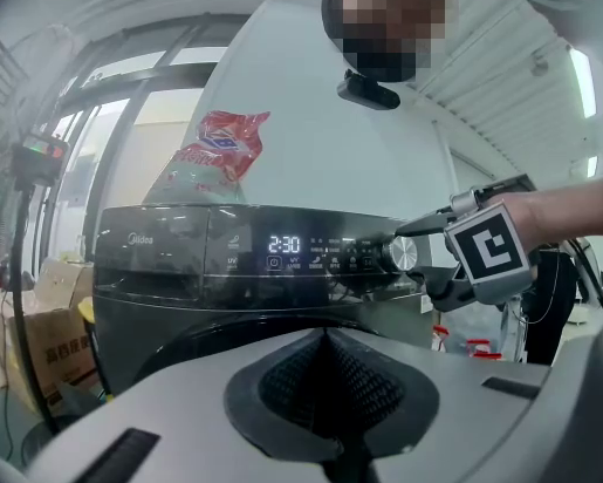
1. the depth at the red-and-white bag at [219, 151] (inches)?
11.5 inches.
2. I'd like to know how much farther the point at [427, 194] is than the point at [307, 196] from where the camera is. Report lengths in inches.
9.6 inches.
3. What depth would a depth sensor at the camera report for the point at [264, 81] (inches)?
47.3 inches.
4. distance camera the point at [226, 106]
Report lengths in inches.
43.9 inches.
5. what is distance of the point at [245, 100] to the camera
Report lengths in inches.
45.2 inches.
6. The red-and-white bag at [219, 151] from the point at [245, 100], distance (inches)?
51.0 inches.
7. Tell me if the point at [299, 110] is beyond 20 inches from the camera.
Yep.
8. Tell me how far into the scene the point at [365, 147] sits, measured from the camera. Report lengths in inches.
51.2 inches.
